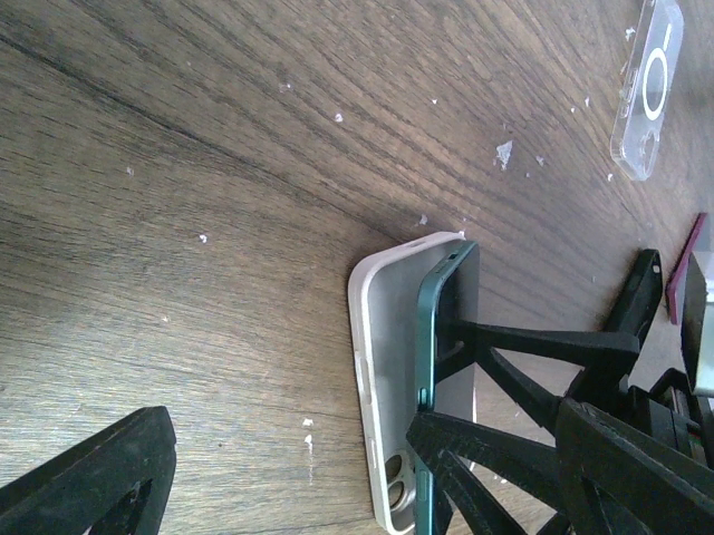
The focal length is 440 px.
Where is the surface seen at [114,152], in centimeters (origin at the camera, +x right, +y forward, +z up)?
(-7.2, 12.7, 3.5)

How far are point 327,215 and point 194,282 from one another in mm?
59

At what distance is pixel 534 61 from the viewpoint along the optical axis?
262 mm

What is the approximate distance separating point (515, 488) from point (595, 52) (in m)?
0.329

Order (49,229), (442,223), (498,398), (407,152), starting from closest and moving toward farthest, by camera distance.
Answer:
(49,229) < (407,152) < (442,223) < (498,398)

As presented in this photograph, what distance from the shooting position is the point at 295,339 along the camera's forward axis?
0.179m

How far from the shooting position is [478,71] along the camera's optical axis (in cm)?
22.8

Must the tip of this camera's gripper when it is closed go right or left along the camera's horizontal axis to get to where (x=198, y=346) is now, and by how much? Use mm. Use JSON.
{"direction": "left", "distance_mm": 58}

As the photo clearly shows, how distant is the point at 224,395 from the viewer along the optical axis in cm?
16.2

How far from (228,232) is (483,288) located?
16.4 centimetres

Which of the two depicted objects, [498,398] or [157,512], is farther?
[498,398]

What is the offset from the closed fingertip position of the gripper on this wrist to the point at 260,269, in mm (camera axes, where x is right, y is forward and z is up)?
(-38, 68, 36)

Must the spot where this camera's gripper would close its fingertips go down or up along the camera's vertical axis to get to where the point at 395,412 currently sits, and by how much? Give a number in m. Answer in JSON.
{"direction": "down", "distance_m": 0.036}

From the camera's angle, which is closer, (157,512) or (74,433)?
(157,512)

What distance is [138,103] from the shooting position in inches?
5.07

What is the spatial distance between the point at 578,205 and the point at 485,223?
0.121 m

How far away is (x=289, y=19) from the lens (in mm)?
156

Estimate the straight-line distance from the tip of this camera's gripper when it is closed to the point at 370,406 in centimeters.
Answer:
11.1

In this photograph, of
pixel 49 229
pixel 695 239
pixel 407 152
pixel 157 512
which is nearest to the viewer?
pixel 157 512

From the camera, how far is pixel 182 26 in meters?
0.133

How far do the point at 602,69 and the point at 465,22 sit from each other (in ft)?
0.553

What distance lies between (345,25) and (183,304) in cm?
12.4

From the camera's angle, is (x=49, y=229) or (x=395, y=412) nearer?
(x=49, y=229)

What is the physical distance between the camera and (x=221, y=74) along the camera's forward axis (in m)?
0.143

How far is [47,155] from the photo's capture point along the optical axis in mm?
117

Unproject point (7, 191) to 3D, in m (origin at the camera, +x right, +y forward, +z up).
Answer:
(-0.092, 0.112, 0.021)

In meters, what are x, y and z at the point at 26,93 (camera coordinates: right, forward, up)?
(-0.087, 0.112, 0.046)
